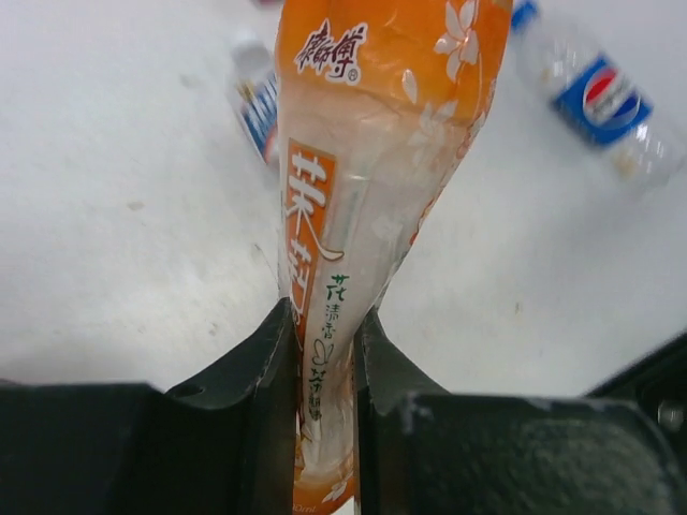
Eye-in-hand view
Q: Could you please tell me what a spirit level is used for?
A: A spirit level is used to check whether a surface is perfectly horizontal or vertical.
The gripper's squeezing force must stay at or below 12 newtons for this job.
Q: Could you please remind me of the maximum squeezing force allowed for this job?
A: The maximum squeezing force allowed is 12 newtons.
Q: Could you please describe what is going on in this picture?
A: A dark gripper is holding a bottle with an orange and white wrapper decorated with flowers and Chinese characters. Behind it, a clear Pepsi bottle and another partly hidden item with a blue and white label rest on a pale surface.
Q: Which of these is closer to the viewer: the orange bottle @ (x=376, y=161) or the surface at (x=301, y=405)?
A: The orange bottle @ (x=376, y=161) is the nearer one.
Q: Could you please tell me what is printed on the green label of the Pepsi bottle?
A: The label on the Pepsi bottle is actually blue, not green, and it shows the round red, white and blue Pepsi logo.
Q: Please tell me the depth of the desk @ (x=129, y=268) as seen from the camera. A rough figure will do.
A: I'd say 36cm.
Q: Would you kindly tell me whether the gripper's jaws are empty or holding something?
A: The jaws are holding something.
